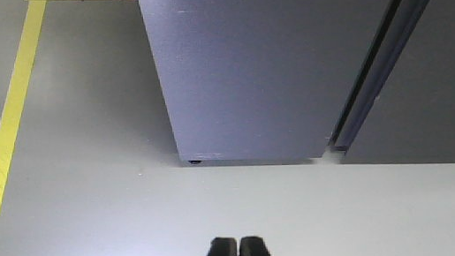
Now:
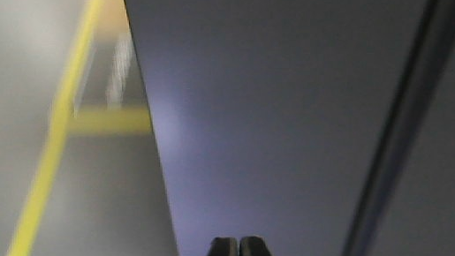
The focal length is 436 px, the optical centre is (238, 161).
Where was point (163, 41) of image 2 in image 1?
out of view
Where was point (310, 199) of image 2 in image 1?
[309, 69]
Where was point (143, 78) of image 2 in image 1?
out of view
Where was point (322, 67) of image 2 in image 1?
out of view
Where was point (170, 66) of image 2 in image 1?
out of view
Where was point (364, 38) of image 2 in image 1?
out of view
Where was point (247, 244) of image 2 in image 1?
on the gripper
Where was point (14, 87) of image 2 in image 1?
out of view
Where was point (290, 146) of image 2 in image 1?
[291, 8]
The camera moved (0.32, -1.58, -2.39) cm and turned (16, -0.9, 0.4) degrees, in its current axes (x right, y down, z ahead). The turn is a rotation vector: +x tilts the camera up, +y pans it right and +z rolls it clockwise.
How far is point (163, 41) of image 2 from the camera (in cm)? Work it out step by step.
In image 1: out of view, so can't triangulate
Estimated depth ~ 56.6 cm
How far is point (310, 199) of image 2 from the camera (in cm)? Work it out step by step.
In image 1: (309, 69)
Lens distortion: small
With the camera's turn undone = (309, 69) rotated by (-16, 0.9, -0.4) degrees = (314, 192)
Disparity in y = 192 - 199 = -7 px, too small to triangulate
Estimated depth ~ 81.7 cm
